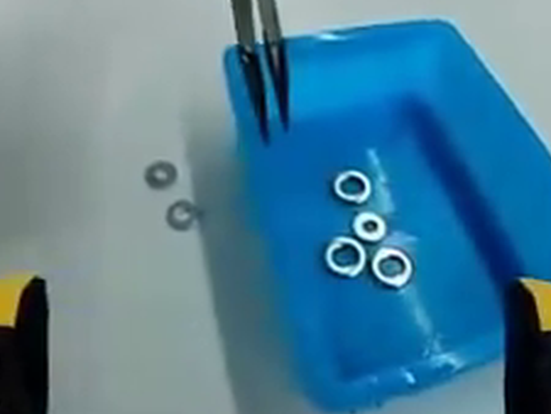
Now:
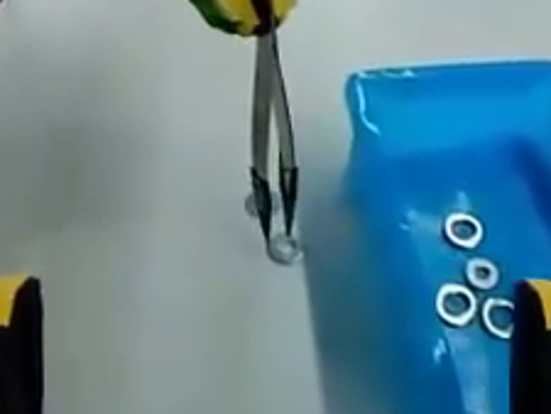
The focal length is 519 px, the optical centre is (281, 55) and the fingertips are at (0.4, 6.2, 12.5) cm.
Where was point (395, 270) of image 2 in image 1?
[284, 227]
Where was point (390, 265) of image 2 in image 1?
[279, 222]
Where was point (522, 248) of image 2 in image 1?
[412, 202]
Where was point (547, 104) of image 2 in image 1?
[428, 61]
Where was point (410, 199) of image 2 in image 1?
[297, 160]
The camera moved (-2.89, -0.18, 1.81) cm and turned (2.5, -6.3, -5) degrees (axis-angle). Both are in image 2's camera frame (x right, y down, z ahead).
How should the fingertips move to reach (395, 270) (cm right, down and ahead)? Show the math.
Match in image 1: (284, 227)
Lens distortion: too large to triangulate
Depth by eye: about 17.0 cm
Right of the camera: about 4.1 cm
Down from the camera: about 7.6 cm
From the fingertips = (right, down, depth) - fingertips = (4.1, 7.6, 17.0) - (0.4, 6.2, 12.5) = (3.7, 1.4, 4.5) cm
Between the fingers? no
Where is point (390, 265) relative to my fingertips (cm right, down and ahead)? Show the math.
Match in image 1: (279, 222)
Lens distortion: too large to triangulate
Depth by eye: about 17.6 cm
Right of the camera: about 4.0 cm
Down from the camera: about 7.7 cm
From the fingertips = (right, down, depth) - fingertips = (4.0, 7.7, 17.6) - (0.4, 6.2, 12.5) = (3.6, 1.5, 5.1) cm
Between the fingers? no
